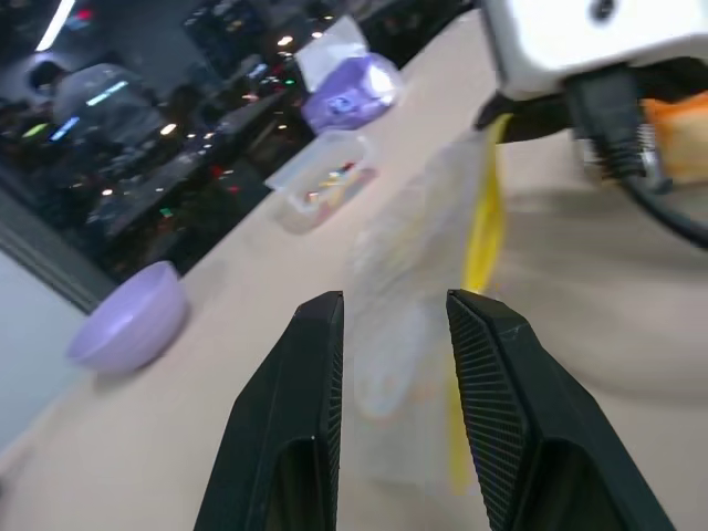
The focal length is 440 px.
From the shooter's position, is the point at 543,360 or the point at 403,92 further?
the point at 403,92

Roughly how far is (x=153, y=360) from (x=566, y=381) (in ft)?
1.492

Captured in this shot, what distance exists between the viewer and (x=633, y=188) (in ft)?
0.407

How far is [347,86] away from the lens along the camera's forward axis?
60.0 centimetres

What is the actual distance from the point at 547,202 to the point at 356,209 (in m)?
0.206

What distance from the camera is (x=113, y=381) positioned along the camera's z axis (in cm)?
46.9

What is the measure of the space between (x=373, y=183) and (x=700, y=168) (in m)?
0.292

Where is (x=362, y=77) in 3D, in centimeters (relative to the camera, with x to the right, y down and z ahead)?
(1.6, -26.4, 59.1)

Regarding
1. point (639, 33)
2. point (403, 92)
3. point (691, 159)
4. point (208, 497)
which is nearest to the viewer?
point (208, 497)

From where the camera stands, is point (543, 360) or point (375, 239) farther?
point (375, 239)

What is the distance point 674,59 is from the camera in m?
0.136

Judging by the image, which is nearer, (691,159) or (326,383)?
(326,383)

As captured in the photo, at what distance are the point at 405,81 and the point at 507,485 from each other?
0.672 m

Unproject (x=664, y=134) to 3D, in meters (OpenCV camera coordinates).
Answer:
(0.153, -0.067, 0.209)

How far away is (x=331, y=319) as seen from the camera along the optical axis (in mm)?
83

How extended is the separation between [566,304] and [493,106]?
0.103m

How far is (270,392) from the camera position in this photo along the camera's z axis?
0.067 meters

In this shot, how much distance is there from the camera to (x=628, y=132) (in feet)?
0.398

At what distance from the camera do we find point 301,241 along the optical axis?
456mm

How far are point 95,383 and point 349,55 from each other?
1.745 ft

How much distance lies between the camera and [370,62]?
23.19 inches

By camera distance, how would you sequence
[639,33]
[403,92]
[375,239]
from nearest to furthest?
[639,33], [375,239], [403,92]

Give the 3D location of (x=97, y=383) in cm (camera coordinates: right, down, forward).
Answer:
(-28.5, 12.6, 49.1)
